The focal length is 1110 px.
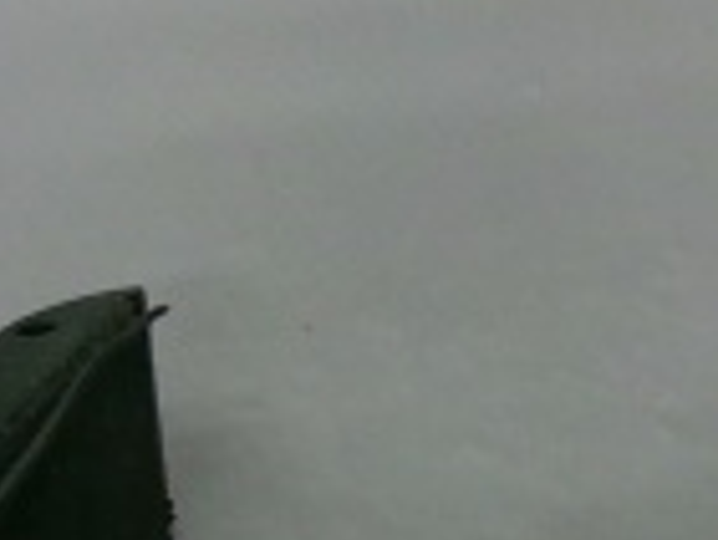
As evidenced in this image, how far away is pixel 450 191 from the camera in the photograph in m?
0.118

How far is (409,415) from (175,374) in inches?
0.93

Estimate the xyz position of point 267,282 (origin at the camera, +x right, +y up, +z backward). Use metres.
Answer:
(-0.009, -0.001, -0.115)

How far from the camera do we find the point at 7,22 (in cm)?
13.5

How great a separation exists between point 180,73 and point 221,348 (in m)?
0.035

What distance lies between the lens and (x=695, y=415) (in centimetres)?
10.3

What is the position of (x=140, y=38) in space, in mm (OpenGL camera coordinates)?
(-25, 27, -132)

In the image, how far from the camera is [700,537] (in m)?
0.098

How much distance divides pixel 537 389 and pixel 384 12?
50 mm

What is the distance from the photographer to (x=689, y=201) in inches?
4.51

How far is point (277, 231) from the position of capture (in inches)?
4.65

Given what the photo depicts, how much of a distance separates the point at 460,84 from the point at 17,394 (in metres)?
0.067

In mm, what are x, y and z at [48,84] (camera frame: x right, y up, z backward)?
(-35, 21, -130)

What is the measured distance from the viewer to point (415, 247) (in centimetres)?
11.5

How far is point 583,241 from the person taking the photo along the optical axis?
113mm

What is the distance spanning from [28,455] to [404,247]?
5.4 centimetres

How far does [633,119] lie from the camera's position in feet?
0.394
